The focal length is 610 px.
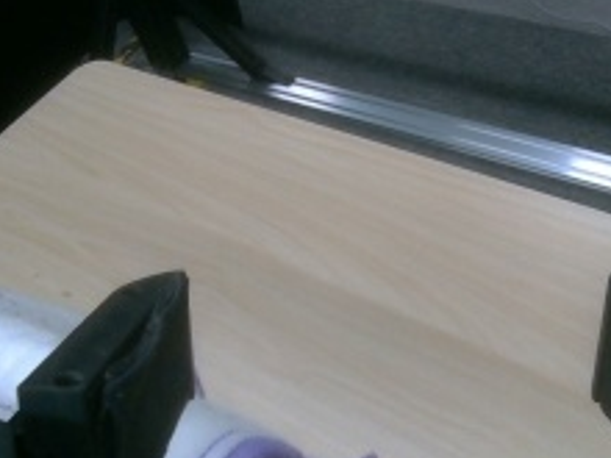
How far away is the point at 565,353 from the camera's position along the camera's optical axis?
316mm

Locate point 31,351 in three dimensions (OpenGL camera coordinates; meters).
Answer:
(-0.064, -0.029, -0.143)

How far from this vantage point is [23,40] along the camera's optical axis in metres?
1.292

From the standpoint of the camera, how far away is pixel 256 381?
1.135 feet

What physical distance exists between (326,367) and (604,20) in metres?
1.419

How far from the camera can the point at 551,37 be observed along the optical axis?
143.1 centimetres

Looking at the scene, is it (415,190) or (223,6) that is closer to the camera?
(415,190)

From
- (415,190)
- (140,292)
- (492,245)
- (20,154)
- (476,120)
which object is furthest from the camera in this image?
(476,120)

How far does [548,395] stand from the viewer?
304mm

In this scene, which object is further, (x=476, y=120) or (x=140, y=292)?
(x=476, y=120)

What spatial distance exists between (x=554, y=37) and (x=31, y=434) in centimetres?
157.4

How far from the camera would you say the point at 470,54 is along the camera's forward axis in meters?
1.453

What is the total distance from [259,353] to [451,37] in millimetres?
1330

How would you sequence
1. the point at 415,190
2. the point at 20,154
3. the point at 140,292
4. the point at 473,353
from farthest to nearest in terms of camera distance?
the point at 20,154
the point at 415,190
the point at 473,353
the point at 140,292

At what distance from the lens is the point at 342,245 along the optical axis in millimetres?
393

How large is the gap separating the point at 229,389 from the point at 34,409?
0.960 ft

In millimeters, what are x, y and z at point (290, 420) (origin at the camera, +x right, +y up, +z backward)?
(-8, -105, -326)

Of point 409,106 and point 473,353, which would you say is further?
point 409,106

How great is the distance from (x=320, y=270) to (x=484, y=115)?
1.055m

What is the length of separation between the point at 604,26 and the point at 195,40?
1.017 metres

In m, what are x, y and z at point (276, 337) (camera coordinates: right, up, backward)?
(-0.017, -0.065, -0.361)

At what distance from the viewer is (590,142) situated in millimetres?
1220

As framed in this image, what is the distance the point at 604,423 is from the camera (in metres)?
0.290
